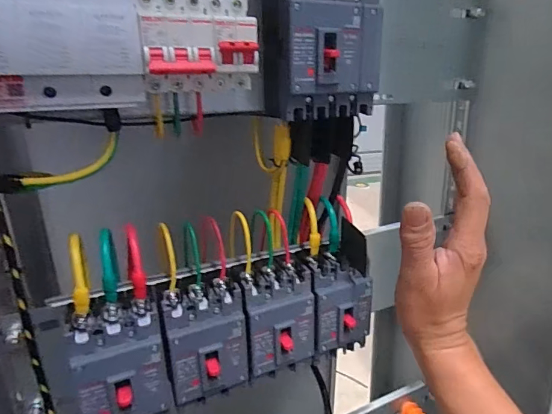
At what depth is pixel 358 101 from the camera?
16.55 inches

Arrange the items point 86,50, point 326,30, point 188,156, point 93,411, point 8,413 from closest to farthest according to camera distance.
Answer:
point 86,50
point 326,30
point 93,411
point 8,413
point 188,156

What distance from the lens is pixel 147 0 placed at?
0.332 meters

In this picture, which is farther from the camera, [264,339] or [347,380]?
[347,380]

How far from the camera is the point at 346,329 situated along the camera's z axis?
1.606ft

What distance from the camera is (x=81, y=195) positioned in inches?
23.07

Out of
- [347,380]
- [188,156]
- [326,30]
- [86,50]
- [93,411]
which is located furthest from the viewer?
[347,380]

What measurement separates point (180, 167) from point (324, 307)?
346 mm

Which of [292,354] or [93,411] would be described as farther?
[292,354]

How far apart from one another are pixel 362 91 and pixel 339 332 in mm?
275

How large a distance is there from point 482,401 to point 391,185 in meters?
0.465

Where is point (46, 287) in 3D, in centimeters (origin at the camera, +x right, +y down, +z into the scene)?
(-27.7, 9.8, 56.4)

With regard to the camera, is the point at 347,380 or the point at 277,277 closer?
the point at 277,277

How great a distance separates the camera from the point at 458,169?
31.0 cm

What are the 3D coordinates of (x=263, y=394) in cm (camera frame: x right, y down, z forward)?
(-2.1, 42.0, 96.7)

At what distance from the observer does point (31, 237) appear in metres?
0.533

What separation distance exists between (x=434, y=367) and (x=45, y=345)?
36.9 cm

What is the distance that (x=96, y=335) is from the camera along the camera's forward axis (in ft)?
1.324

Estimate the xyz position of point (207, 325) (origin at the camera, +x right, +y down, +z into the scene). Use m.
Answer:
(-0.063, 0.116, 0.429)

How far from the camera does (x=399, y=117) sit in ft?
2.236

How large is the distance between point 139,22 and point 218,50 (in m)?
0.059

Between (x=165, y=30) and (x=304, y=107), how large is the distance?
136 millimetres

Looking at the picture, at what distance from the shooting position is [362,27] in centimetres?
38.1
